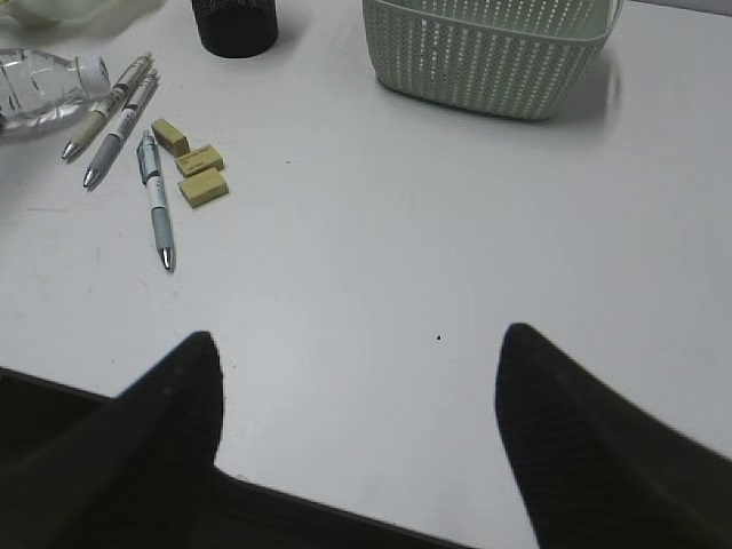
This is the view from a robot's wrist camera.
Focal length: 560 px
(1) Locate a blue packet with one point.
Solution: I'd need a view that shows the blue packet, and this one doesn't.
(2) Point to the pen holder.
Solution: 236,29
